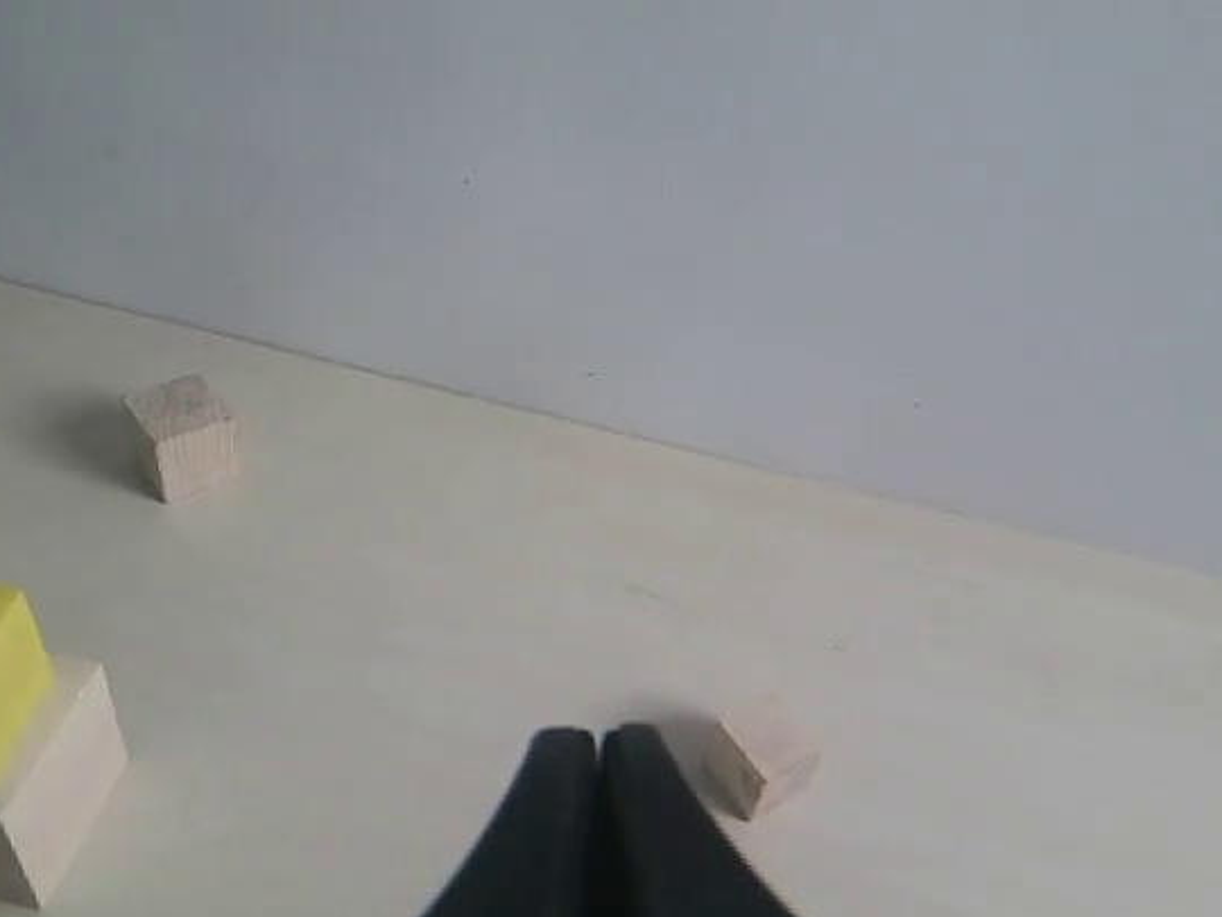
After flipping this image so top swaps with bottom, is the smaller pale wood cube seen at (184,420) on the left or right? Answer in JSON. -> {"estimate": "left"}
A rangefinder aimed at the largest pale wood cube seen at (3,843) accidentally measured the smaller pale wood cube seen at (184,420) instead. Is the resulting reading for the largest pale wood cube seen at (3,843) too low or too high? Answer in JSON. -> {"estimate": "too high"}
Does moving the smaller pale wood cube seen at (184,420) to the image centre require decreasing its x-coordinate? Answer in JSON. -> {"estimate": "no"}
